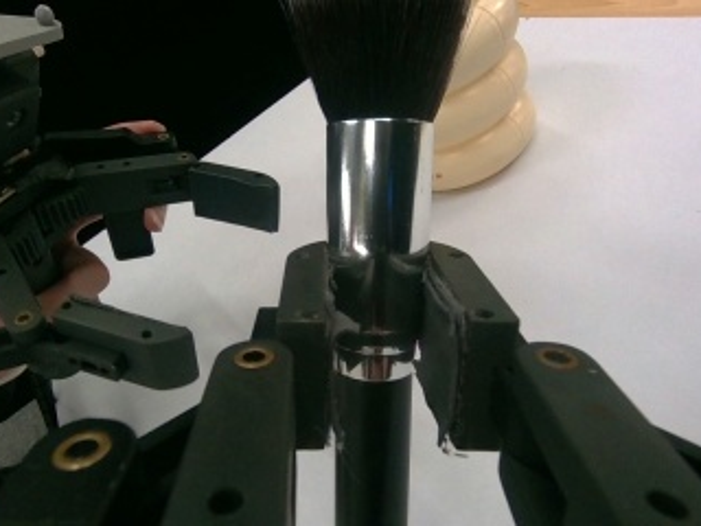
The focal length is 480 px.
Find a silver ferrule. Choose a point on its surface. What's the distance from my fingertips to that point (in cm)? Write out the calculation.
Where the fingertips would meet: pixel (367, 290), depth ≈ 11.2 cm
Silver ferrule: pixel (380, 147), depth ≈ 8.3 cm
Forward = object depth − fingertip depth = 8.3 − 11.2 = -2.9 cm
Right of the fingertips ≈ 0.0 cm
Down from the fingertips ≈ -2.6 cm
Straight-line distance = √(forward² + right² + down²) = √((-2.9)² + 0.0² + (-2.6)²) = 3.9 cm
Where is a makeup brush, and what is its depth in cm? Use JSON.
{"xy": [377, 44], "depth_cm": 7.6}
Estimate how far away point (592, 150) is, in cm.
27.8
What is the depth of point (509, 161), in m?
0.290
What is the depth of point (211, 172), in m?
0.196
